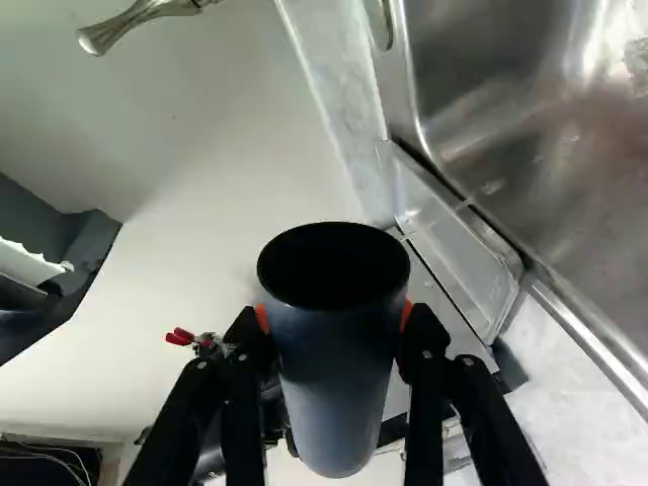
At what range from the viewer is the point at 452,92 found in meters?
0.293

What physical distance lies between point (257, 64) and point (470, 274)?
1.484 feet

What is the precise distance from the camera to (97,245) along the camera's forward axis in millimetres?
388

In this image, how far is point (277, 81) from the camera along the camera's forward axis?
372 millimetres

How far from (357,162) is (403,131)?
128mm

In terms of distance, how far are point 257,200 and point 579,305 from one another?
500 millimetres

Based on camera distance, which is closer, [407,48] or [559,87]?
[407,48]

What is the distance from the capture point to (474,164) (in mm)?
295

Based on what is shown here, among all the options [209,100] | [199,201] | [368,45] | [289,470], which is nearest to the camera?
[368,45]

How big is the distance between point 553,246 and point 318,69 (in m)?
0.373

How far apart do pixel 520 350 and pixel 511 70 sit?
0.358 meters

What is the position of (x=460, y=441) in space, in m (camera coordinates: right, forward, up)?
(0.289, 0.534, -0.429)

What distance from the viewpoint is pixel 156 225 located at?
480mm

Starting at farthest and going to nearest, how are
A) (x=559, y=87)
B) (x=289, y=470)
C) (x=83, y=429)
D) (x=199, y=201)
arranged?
(x=83, y=429)
(x=289, y=470)
(x=199, y=201)
(x=559, y=87)

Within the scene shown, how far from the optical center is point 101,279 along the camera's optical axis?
0.540 m

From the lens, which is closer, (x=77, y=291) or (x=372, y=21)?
(x=372, y=21)

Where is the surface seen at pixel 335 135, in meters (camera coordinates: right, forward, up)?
(0.006, 0.430, 0.209)

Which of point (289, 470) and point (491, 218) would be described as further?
point (289, 470)

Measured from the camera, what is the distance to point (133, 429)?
121.1 centimetres

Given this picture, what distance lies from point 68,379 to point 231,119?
103.1 cm

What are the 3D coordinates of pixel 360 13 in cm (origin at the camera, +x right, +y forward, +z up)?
(3.8, 31.1, 31.4)

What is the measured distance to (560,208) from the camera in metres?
0.233

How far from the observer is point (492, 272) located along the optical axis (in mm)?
302
